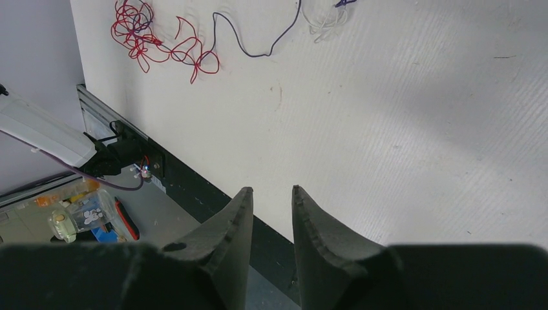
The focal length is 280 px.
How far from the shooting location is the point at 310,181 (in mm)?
397

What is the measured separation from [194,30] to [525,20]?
390 millimetres

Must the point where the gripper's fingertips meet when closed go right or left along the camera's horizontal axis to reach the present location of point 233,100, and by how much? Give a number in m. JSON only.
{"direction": "left", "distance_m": 0.058}

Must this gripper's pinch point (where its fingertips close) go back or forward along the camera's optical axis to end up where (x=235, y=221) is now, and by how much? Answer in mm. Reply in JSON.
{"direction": "back", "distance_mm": 56}

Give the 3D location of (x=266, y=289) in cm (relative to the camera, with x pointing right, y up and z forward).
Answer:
(-1.0, -27.8, 56.6)

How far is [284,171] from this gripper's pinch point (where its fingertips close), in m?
0.27

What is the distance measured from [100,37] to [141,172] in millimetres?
325

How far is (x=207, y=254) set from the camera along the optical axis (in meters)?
0.06

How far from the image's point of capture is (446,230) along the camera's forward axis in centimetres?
30.6

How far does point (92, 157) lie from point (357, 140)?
55.1cm

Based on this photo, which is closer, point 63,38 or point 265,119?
point 265,119

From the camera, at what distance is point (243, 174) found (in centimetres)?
47.9

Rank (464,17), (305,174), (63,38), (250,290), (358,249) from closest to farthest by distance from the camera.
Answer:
(358,249), (464,17), (305,174), (250,290), (63,38)

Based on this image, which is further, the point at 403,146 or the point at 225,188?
the point at 225,188

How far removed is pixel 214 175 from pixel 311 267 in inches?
18.82

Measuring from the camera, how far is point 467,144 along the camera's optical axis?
0.26 meters

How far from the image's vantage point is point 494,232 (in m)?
0.28

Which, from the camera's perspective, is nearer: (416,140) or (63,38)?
(416,140)

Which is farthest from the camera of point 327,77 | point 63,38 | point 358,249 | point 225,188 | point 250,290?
point 63,38

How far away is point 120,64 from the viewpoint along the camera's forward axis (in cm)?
59.7

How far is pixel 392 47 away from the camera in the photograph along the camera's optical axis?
0.897 feet

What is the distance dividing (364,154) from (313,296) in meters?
0.28

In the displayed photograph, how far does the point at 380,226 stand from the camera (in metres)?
0.35

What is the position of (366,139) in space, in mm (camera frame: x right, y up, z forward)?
(112, 18, 324)

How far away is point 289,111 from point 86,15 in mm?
546

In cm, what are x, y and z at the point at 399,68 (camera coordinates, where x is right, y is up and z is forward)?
(12.9, 8.7, 27.6)

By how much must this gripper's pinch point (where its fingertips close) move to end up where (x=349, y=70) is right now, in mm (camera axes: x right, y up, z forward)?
(89, 112, 157)
